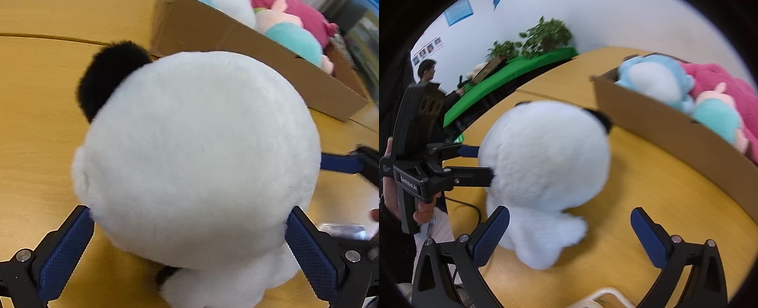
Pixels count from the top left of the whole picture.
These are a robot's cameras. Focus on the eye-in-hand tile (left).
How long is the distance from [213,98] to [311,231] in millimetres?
74

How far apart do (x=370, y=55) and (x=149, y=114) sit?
1.167 m

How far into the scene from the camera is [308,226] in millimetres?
89

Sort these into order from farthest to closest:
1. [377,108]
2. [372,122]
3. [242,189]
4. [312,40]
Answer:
1. [377,108]
2. [372,122]
3. [312,40]
4. [242,189]

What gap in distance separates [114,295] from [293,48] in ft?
1.155

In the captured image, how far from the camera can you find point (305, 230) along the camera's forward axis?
0.289 feet

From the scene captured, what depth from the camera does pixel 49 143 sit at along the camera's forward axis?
163 millimetres

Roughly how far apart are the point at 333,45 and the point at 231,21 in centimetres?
42.2

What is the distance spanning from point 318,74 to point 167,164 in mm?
303

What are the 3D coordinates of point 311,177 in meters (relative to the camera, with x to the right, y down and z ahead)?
(0.067, 0.013, 0.110)

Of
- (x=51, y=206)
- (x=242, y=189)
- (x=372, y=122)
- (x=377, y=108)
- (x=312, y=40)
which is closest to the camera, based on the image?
(x=242, y=189)

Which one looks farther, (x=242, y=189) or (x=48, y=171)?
(x=48, y=171)

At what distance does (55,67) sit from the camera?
0.196 meters

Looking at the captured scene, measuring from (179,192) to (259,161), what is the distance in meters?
0.036

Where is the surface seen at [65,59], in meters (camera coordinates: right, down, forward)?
(-0.137, -0.102, 0.206)

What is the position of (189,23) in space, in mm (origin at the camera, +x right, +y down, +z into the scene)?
(0, -140, 215)

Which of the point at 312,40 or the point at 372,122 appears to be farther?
the point at 372,122

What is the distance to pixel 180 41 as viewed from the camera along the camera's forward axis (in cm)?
23.8

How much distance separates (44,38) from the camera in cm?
20.8

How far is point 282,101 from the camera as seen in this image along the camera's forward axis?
0.098 metres

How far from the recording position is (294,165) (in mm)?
98

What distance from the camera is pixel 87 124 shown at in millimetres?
186
